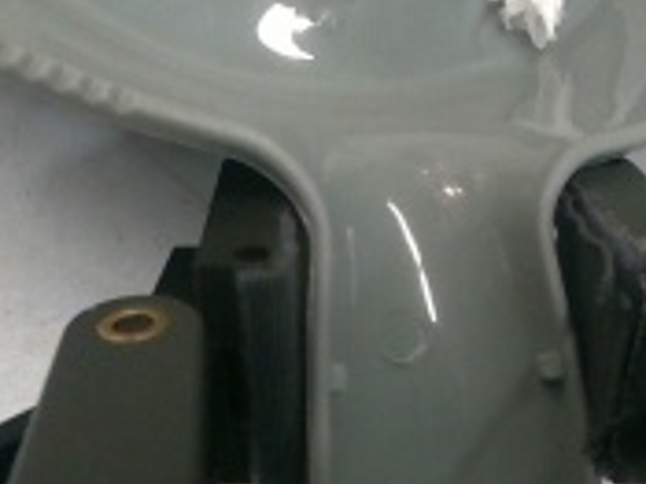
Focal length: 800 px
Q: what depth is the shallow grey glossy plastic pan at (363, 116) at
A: 11 cm
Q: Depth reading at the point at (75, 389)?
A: 7 cm
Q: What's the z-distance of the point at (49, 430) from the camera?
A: 6 cm
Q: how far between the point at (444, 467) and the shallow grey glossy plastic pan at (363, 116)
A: 5 cm
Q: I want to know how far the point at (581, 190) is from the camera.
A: 9 cm
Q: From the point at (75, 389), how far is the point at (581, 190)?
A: 6 cm
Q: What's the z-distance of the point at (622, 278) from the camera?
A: 8 cm
